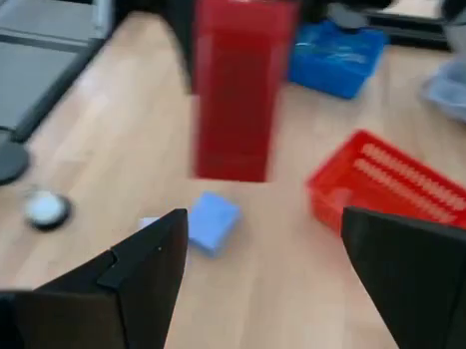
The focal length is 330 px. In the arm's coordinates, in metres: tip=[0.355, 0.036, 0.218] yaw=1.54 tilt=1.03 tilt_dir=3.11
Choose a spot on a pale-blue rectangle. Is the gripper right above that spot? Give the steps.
Pale-blue rectangle: pixel (215, 221)
Going straight down, the gripper lands at: (248, 347)
Error right in the picture ≈ -0.034 m
Error up in the picture ≈ 0.112 m
Picture right, in the arm's axes = (cos(yaw), sin(yaw)) = (cos(1.54), sin(1.54)) = (0.031, 1.000)
Picture up, in the arm's axes = (-sin(yaw), cos(yaw)) = (-1.000, 0.031)
Move = error right · picture right + error up · picture up = -0.034 · (0.031, 1.000) + 0.112 · (-1.000, 0.031) = (-0.113, -0.031) m
Target = tip + move = (0.355, 0.036) + (-0.113, -0.031) = (0.242, 0.005) m
Distance to move = √((-0.113)² + (-0.031)²) = 0.117 m
Lined up (within 0.02 m)? 0.117 ≥ 0.02, so no
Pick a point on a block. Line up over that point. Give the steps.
Block: pixel (236, 85)
Going straight down, the gripper lands at: (248, 347)
Error right in the picture ≈ -0.012 m
Error up in the picture ≈ 0.026 m
Picture right, in the arm's axes = (cos(yaw), sin(yaw)) = (cos(1.54), sin(1.54)) = (0.031, 1.000)
Picture up, in the arm's axes = (-sin(yaw), cos(yaw)) = (-1.000, 0.031)
Move = error right · picture right + error up · picture up = -0.012 · (0.031, 1.000) + 0.026 · (-1.000, 0.031) = (-0.026, -0.011) m
Target = tip + move = (0.355, 0.036) + (-0.026, -0.011) = (0.329, 0.025) m
Distance to move = √((-0.026)² + (-0.011)²) = 0.028 m
Lined up before moving (within 0.02 m)? 0.028 ≥ 0.02, so no
